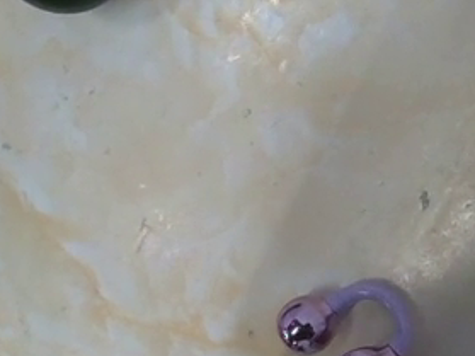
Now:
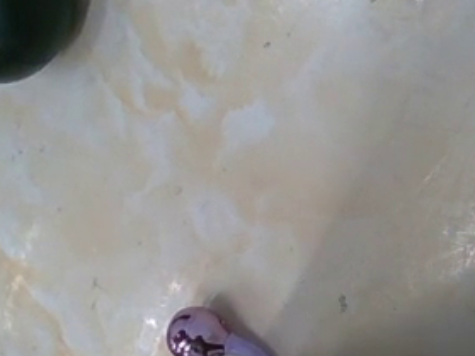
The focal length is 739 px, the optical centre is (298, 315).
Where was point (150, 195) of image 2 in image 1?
[215, 121]
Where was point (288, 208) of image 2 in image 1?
[368, 113]
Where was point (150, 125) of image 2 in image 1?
[219, 50]
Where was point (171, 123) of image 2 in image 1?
[243, 45]
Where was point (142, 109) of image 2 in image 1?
[211, 36]
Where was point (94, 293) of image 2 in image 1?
[141, 236]
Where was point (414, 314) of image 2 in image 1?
out of view
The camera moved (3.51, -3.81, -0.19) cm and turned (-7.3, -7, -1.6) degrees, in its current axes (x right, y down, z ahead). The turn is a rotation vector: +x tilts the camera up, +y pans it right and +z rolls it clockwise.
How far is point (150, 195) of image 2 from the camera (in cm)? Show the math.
Match in image 1: (215, 121)
Lens distortion: small
With the camera's turn undone = (215, 121) rotated by (7.3, 7, 1.6) degrees = (311, 17)
Parallax in y = 17 − 195 = -178 px
Pixels from centre = 17 − 315 = -298 px
Depth = (focal length × move down − pixels from centre × move ahead) / parallax = (739 × (-3.81) − (-298) × (-0.19)) / (-178) = (-2815.59 − 56.62) / (-178) = -2872.21 / (-178) = 16.1 cm
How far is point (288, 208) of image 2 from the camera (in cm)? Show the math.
Match in image 1: (368, 113)
Lens distortion: small
With the camera's turn undone = (368, 113) rotated by (7.3, 7, 1.6) degrees = (473, 6)
Parallax in y = 6 − 208 = -202 px
Pixels from centre = 6 − 315 = -309 px
Depth = (focal length × move down − pixels from centre × move ahead) / parallax = (739 × (-3.81) − (-309) × (-0.19)) / (-202) = (-2815.59 − 58.71) / (-202) = -2874.3 / (-202) = 14.2 cm
